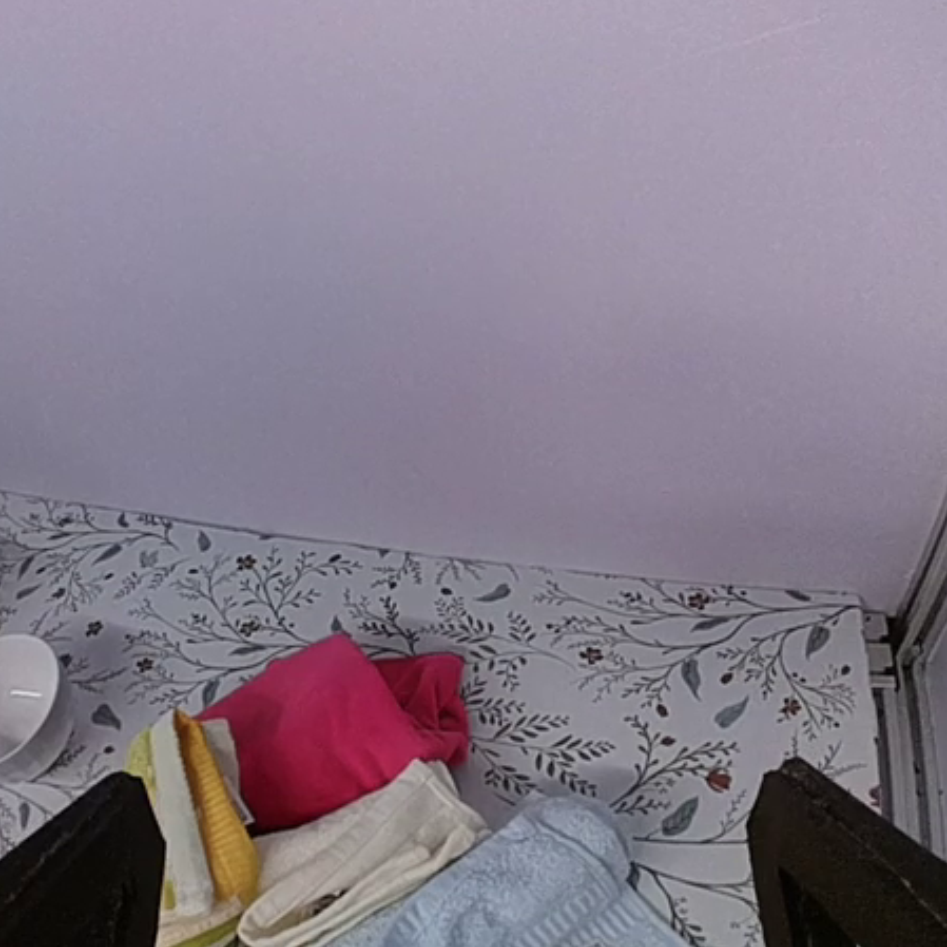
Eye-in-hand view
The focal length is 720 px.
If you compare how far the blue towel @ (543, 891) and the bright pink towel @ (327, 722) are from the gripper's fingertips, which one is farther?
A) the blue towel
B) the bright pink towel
B
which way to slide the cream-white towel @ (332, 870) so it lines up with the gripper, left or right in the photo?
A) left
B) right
B
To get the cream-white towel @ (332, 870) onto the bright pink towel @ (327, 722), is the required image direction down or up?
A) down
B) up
B
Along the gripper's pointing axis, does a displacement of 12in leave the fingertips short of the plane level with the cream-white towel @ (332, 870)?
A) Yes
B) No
B
